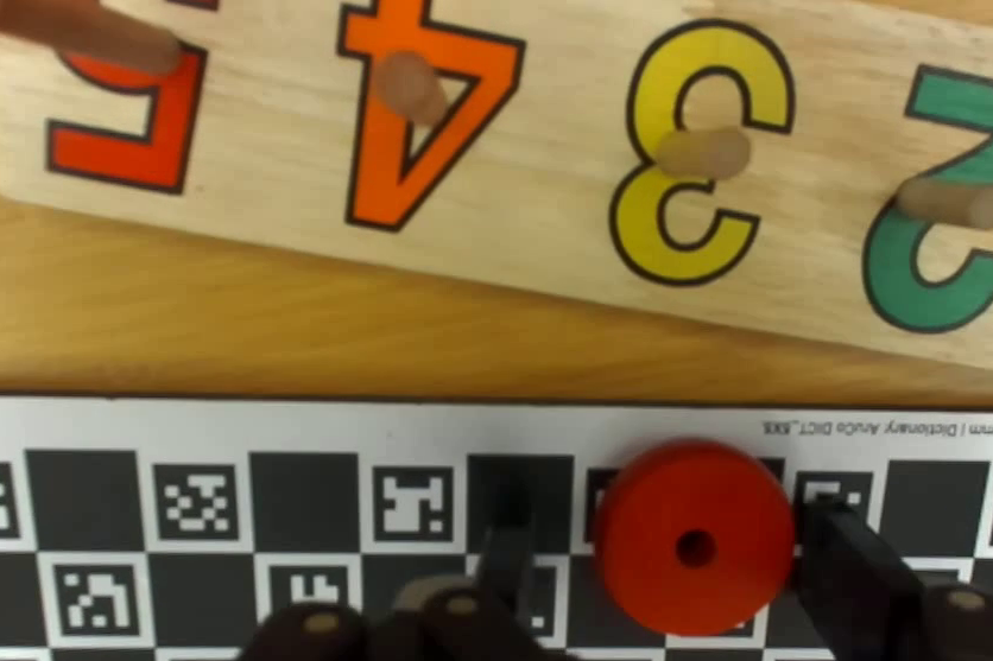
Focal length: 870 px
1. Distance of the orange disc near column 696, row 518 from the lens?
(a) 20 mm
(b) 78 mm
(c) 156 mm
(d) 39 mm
(c)
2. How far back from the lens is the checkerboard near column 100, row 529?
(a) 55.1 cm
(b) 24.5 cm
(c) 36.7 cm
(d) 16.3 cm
(d)
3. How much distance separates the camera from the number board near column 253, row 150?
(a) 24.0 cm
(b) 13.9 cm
(b)
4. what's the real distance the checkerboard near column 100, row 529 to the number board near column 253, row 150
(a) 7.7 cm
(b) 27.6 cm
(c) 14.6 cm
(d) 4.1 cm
(a)
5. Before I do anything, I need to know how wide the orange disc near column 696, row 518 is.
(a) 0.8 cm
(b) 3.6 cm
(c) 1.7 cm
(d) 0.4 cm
(b)
